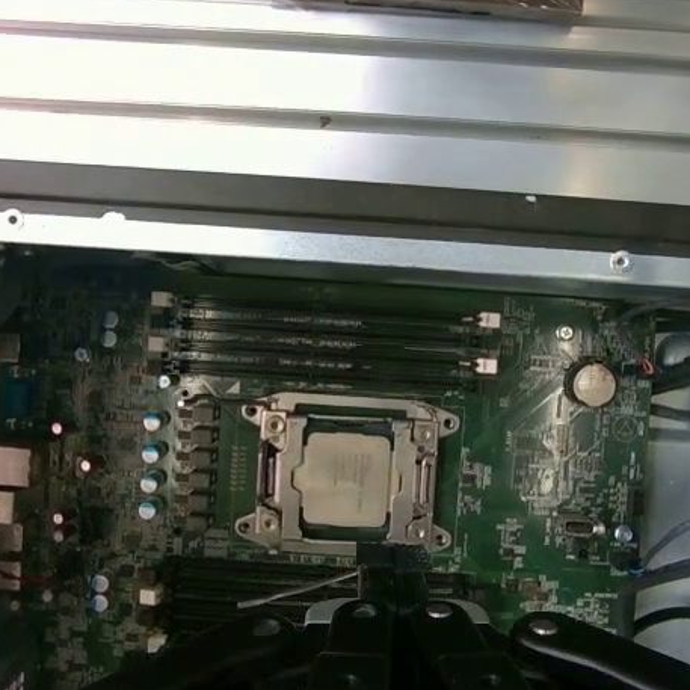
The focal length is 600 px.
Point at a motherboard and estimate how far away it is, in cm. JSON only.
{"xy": [227, 431], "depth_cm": 28.7}
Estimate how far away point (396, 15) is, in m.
0.309
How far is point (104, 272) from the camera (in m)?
0.287
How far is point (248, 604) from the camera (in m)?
0.281
